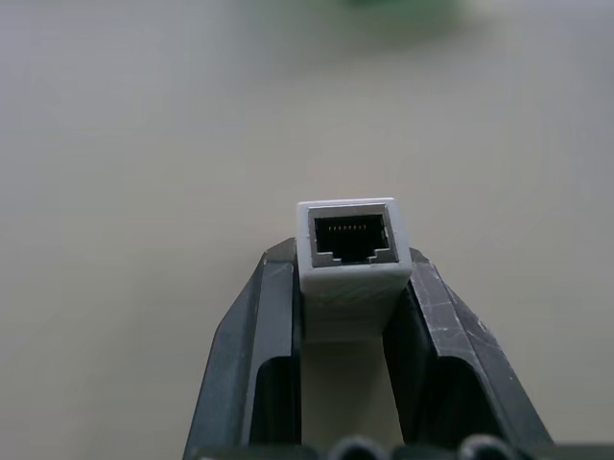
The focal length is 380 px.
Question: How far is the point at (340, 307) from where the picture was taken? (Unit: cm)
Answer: 7.6 cm

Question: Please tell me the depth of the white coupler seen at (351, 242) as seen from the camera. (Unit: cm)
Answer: 7.9 cm

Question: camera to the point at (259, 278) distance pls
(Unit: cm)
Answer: 7.4 cm

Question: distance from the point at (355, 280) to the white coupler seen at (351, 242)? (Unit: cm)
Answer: 1.1 cm

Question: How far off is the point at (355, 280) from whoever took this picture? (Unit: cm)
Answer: 6.9 cm

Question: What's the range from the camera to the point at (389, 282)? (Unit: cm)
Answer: 7.0 cm

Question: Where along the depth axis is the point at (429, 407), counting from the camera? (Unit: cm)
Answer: 6.6 cm

